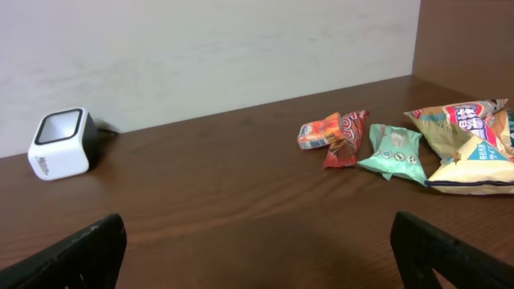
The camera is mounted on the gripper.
The z-distance from the camera to the packet @ (393, 160) is 34.7 centimetres.
The approach depth from the fingertips to the red chocolate bar wrapper @ (341, 156) is about 27.8 centimetres.
The left/right gap between the gripper fingers and the packet @ (393, 160) measures 18.5 centimetres to the right.
Aligning the TCP with the red chocolate bar wrapper @ (341, 156) requires a shift to the right.
